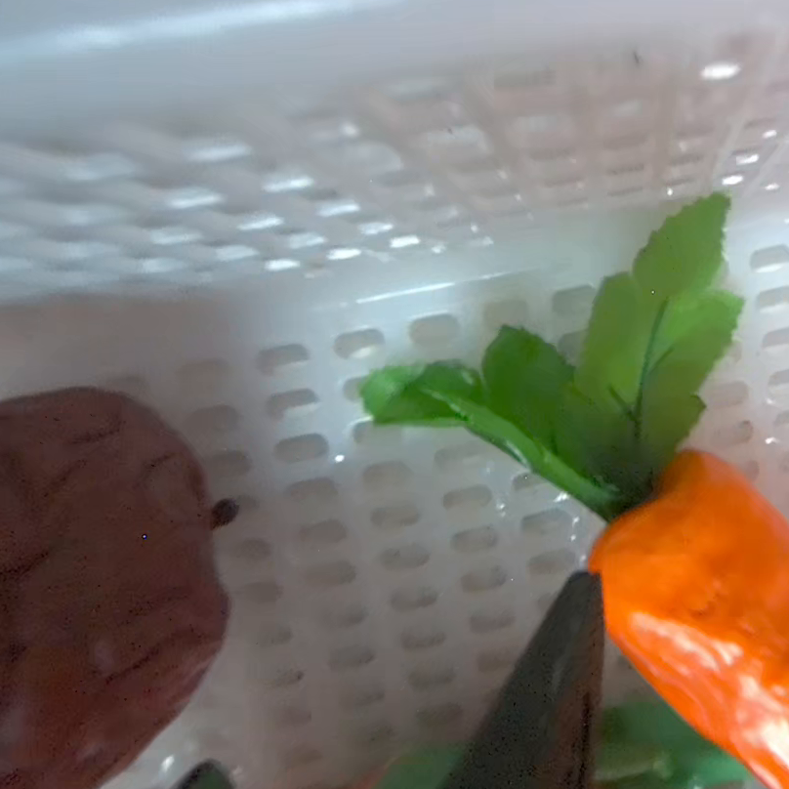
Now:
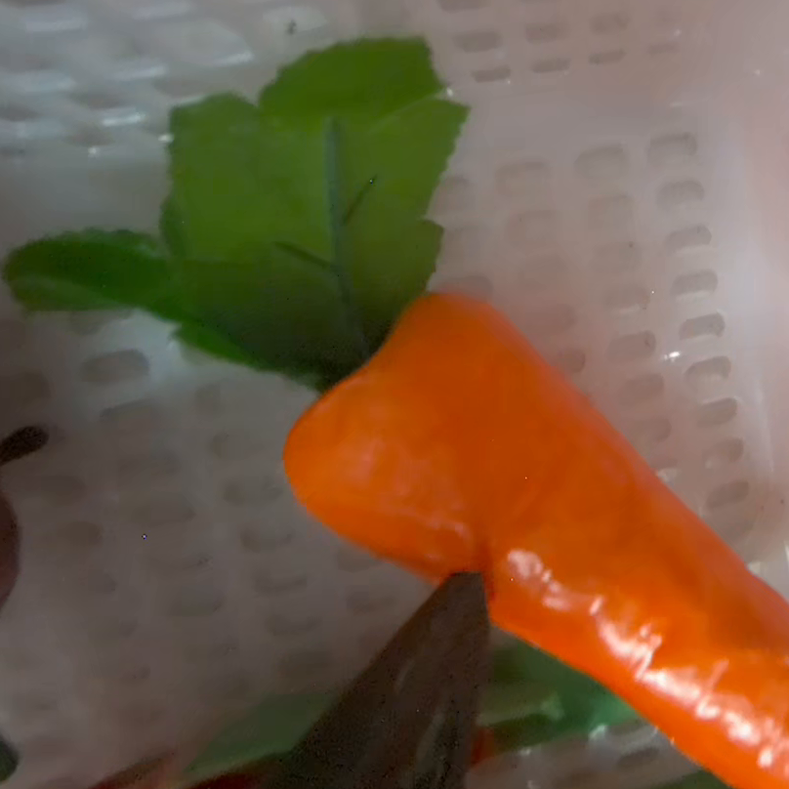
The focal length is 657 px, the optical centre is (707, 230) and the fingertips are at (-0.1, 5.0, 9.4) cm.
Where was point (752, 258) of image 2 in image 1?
out of view
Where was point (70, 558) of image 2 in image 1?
[254, 611]
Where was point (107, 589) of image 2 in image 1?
[281, 639]
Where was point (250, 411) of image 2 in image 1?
[406, 488]
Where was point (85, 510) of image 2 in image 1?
[269, 569]
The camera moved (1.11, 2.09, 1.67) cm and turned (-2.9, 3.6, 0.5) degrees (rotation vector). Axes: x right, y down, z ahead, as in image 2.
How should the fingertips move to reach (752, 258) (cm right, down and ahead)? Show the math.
Match in image 1: out of view, so can't triangulate
Depth by eye ≈ 15.7 cm
Right of the camera = (x - centre x) * depth / focal length = (752 - 707) * 15.7 / 657 = 1.1 cm
Down from the camera = (y - centre y) * depth / focal length = (258 - 230) * 15.7 / 657 = 0.7 cm
From the fingertips = (right, down, depth) - fingertips = (1.1, 0.7, 15.7) - (-0.1, 5.0, 9.4) = (1.2, -4.3, 6.3) cm
Would the fingertips close on that exact spot? no
